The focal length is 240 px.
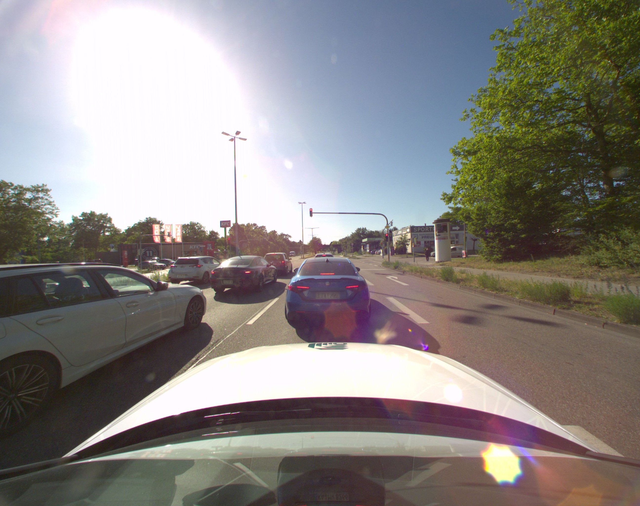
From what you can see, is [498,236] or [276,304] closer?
[276,304]

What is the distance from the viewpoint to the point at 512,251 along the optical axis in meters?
14.7

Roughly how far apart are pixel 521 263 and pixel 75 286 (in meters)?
17.8

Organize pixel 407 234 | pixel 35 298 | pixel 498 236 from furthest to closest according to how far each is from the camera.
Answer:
1. pixel 407 234
2. pixel 498 236
3. pixel 35 298

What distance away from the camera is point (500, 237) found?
14420 millimetres

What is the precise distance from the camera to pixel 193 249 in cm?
7394

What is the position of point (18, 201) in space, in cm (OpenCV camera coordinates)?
(-2527, -404, 1975)

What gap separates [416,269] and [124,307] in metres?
15.0

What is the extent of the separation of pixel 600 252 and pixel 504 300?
6105 mm

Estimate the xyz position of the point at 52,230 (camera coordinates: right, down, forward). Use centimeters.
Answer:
(-2559, -197, 2250)

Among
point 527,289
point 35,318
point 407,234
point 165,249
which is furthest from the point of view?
point 165,249

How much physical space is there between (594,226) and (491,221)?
15.8ft

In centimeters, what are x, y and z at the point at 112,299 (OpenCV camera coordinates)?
(-277, 62, 313)

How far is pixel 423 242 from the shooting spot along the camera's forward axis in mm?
54958

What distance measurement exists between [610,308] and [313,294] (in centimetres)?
579

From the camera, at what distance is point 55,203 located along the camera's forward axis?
22.0 metres

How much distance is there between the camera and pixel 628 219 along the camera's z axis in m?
9.08

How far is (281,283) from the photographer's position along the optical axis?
12085mm

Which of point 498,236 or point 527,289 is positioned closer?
point 527,289

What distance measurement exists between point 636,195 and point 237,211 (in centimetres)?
2729

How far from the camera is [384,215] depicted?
24.8m

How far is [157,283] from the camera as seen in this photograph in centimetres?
406

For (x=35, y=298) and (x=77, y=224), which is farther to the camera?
(x=77, y=224)
